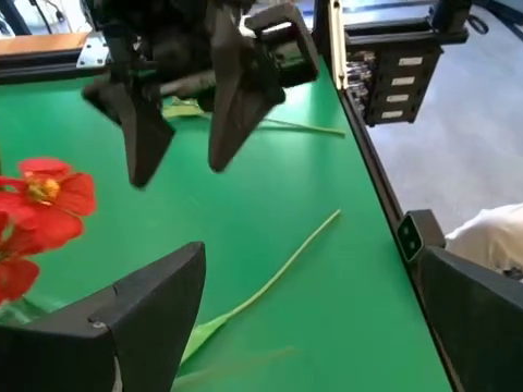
how far to the leaf near (204, 331) from gripper tips in each direction
(A) 7.9 cm right, then 19.3 cm up, then 19.5 cm forward (B) 7.9 cm right, then 19.3 cm down, then 19.5 cm forward (C) 7.9 cm left, then 19.3 cm down, then 19.5 cm forward (D) 7.9 cm left, then 19.3 cm up, then 19.5 cm forward
(C) 7.9 cm left, then 19.3 cm down, then 19.5 cm forward
